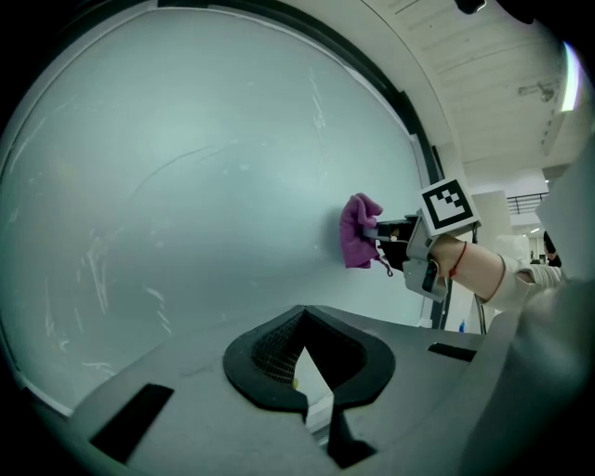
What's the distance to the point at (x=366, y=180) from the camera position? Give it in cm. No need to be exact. 32 cm
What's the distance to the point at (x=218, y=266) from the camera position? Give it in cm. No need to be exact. 15 cm
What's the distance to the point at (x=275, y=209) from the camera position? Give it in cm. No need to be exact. 19 cm
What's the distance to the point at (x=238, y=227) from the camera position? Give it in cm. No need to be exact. 17 cm
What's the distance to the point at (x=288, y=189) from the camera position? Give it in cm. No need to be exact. 21 cm
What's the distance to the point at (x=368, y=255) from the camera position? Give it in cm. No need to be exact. 24 cm
